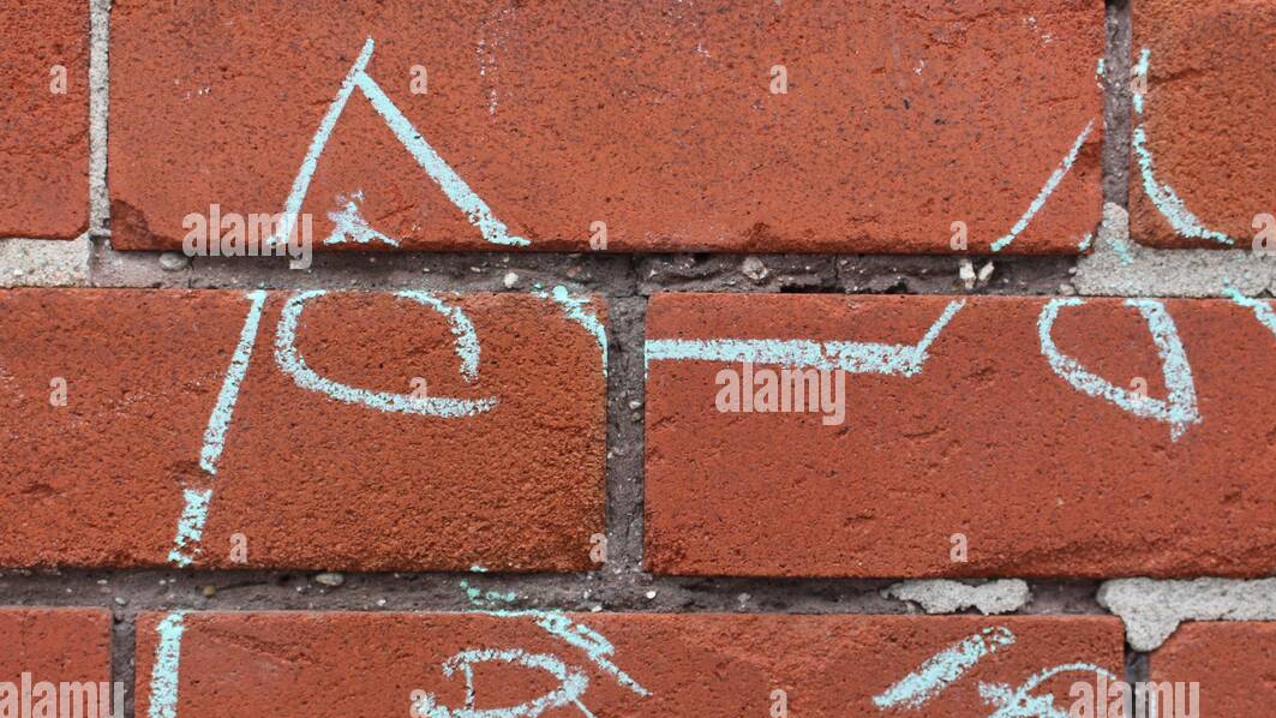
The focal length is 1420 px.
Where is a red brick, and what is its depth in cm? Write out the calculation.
Pixel: (617, 103)
Endpoints: (118, 96), (1092, 112)
Span in the image = √((1092 − 118)² + (112 − 96)²) = 974 px
Actual span ≈ 23.7 cm
Depth = focal length × actual span ÷ span in the image = 1420 × 23.7 ÷ 974 = 34.6 cm
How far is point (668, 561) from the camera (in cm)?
34.8
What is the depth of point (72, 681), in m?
0.348
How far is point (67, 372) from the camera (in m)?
0.345
